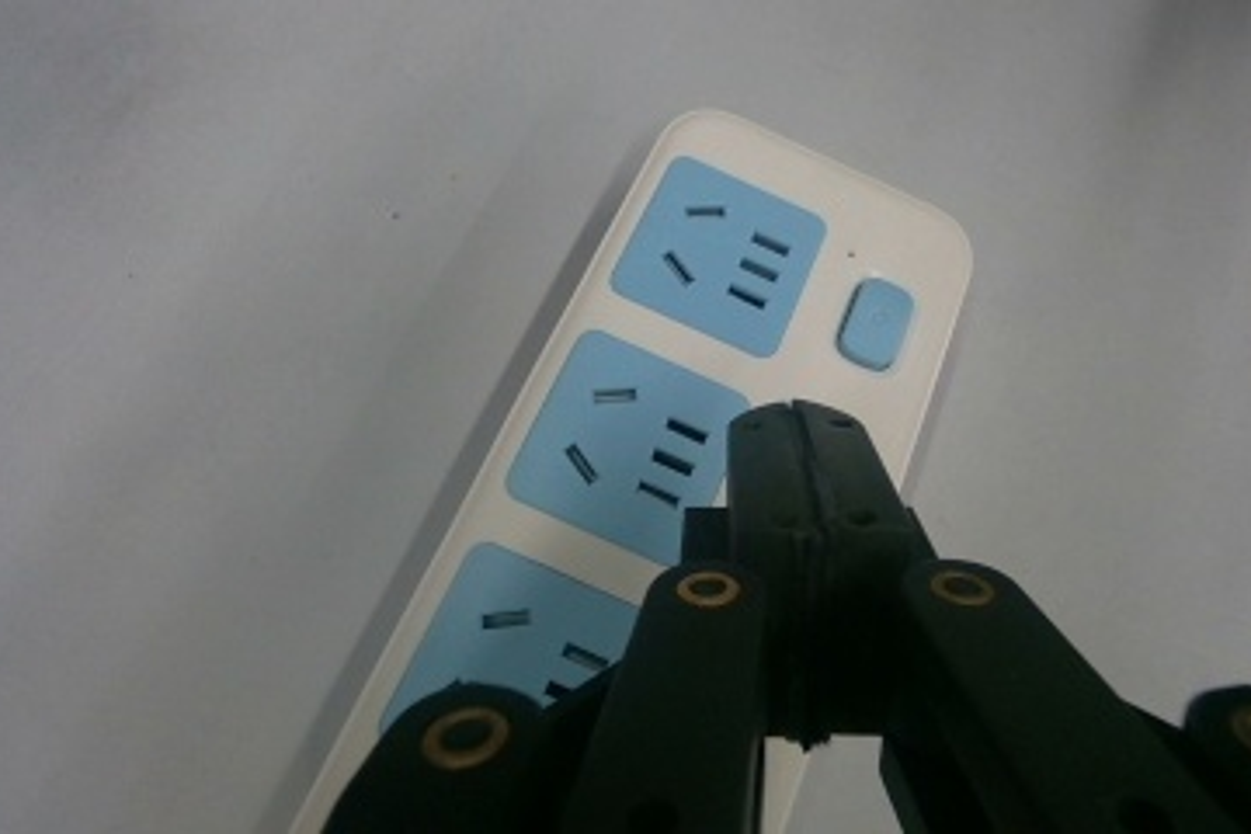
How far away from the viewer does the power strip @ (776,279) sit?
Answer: Approximately 0.148 m.
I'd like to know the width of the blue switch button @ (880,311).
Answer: Around 0.012 m across.
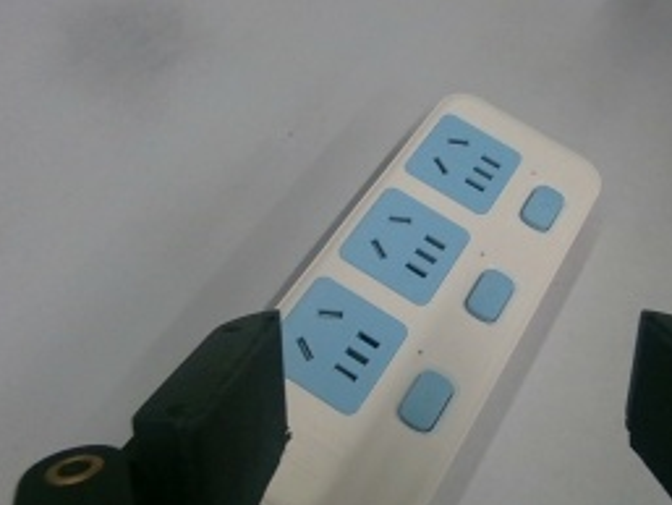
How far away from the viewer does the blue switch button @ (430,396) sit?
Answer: Approximately 0.173 m.
